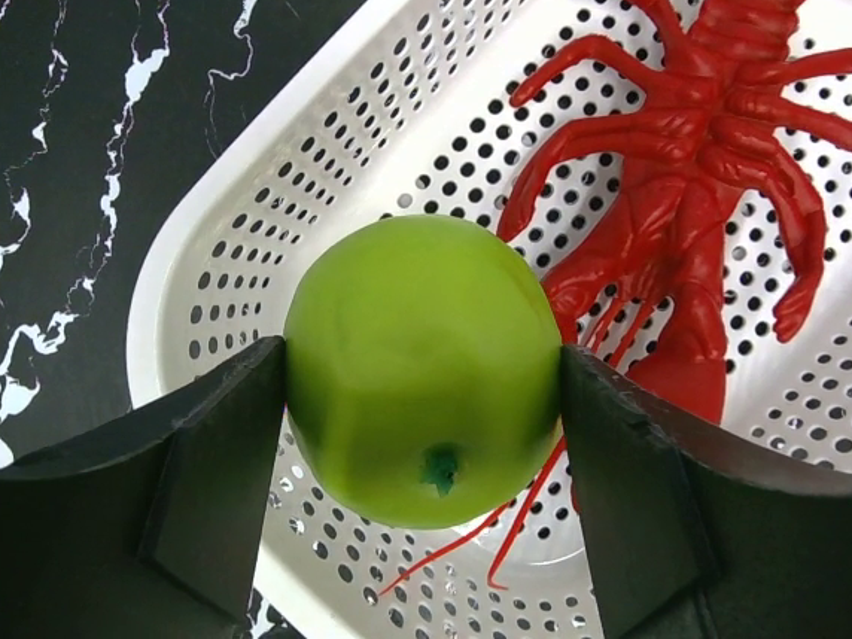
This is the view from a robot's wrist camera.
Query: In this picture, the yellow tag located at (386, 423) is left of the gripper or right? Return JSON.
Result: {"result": null}
Query: is there a green apple here
Return JSON.
Result: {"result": true}
Query: Where in the image can you see the white basket? Return JSON.
Result: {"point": [401, 103]}
Query: Along the approach axis only, how far from the fingertips to the lobster located at (699, 148) (cm)? Return JSON.
Result: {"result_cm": 10.7}
